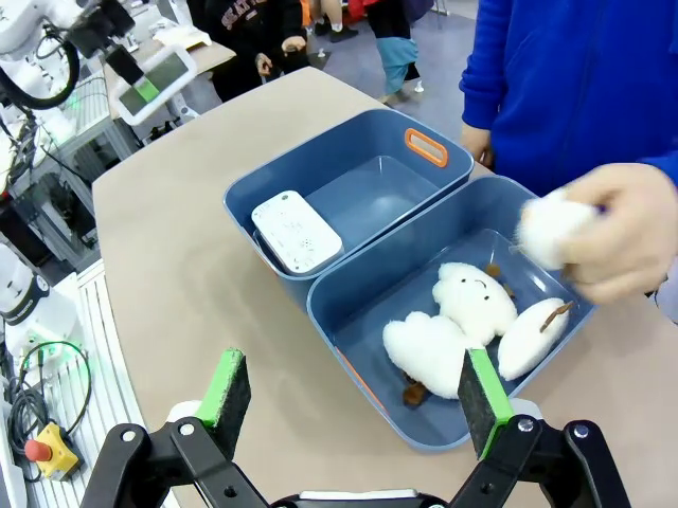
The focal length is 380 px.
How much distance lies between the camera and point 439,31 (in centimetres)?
291.2

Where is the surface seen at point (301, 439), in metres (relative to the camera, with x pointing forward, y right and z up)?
(0.366, -0.040, -0.183)

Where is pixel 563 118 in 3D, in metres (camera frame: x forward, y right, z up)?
(0.439, 0.304, 0.196)

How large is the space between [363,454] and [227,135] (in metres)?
0.638

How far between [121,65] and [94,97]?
1612 millimetres

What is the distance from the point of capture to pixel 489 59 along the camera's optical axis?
20.54 inches

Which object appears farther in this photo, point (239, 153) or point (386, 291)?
point (239, 153)

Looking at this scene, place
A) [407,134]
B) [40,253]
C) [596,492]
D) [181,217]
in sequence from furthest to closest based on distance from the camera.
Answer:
[40,253] > [181,217] > [407,134] > [596,492]

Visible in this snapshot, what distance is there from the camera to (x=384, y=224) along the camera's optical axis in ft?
1.673

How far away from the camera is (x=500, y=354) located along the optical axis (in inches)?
12.57

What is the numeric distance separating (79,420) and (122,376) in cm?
13.0

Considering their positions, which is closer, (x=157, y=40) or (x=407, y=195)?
(x=407, y=195)

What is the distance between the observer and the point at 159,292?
0.512 meters

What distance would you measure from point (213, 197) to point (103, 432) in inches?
18.19

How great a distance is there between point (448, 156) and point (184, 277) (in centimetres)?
40.1

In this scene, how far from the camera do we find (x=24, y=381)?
576 mm

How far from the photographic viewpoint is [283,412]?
38.7 cm

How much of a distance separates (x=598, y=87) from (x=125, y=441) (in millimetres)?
540

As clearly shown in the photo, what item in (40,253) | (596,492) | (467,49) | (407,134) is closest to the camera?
(596,492)

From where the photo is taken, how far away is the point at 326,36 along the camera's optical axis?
3.058 metres

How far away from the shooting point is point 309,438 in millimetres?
365

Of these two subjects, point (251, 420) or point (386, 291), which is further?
point (386, 291)

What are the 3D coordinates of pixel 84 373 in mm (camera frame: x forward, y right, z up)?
(615, -503, -219)
